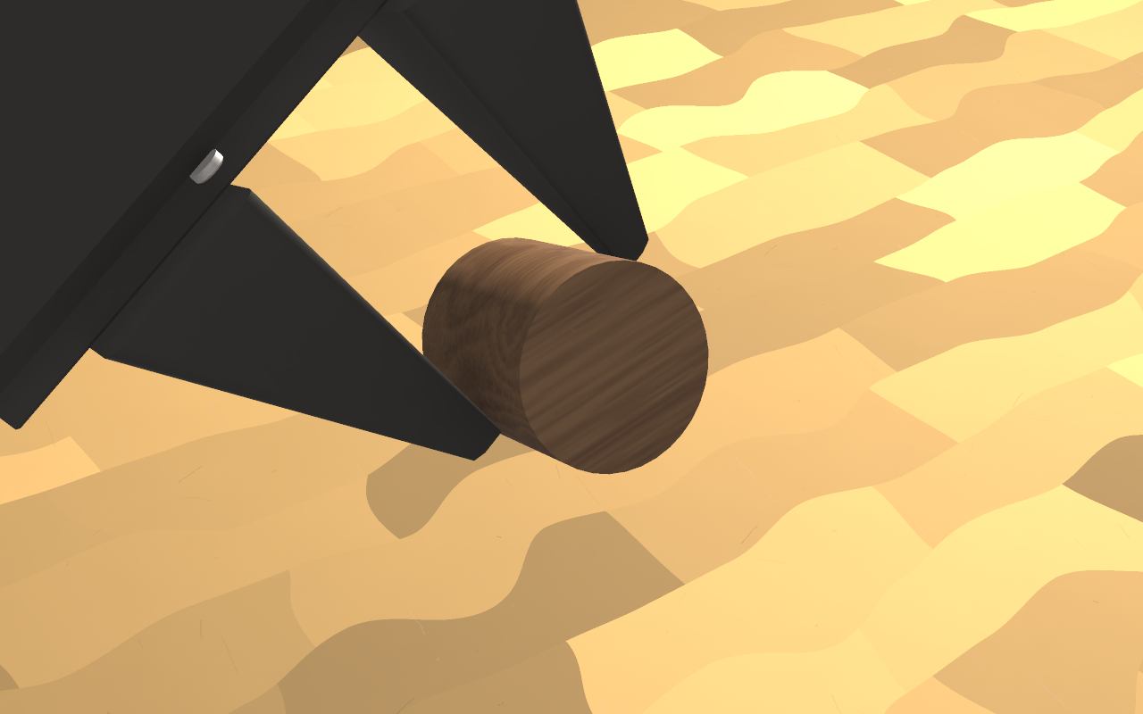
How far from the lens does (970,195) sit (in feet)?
3.528

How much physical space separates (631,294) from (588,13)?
1.122 metres

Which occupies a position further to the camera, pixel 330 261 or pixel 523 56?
pixel 330 261

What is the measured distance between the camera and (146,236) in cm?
21.6

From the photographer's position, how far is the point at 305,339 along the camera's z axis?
0.728 feet

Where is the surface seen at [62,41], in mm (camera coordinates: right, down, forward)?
(-62, -39, 199)

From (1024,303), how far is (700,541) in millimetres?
305

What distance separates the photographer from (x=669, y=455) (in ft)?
2.719

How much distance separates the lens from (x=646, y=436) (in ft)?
0.792

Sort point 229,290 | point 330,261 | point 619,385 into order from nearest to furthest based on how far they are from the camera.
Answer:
point 229,290 → point 619,385 → point 330,261

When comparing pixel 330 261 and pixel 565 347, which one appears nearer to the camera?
pixel 565 347

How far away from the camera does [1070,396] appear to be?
2.894 ft

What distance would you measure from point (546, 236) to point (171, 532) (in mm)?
341

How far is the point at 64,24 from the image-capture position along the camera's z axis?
0.199 meters

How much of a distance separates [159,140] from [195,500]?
604 millimetres

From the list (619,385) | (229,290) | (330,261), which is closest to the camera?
(229,290)

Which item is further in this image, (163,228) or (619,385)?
(619,385)

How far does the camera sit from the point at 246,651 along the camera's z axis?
0.703m

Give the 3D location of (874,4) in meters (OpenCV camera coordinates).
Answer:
(0.253, -0.295, 1.359)

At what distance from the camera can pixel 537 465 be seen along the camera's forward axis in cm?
81.9

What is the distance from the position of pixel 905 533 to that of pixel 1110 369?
0.202 m

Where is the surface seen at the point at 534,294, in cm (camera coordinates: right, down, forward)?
(-0.5, -0.9, 23.4)

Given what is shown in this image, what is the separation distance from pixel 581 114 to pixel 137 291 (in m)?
0.069
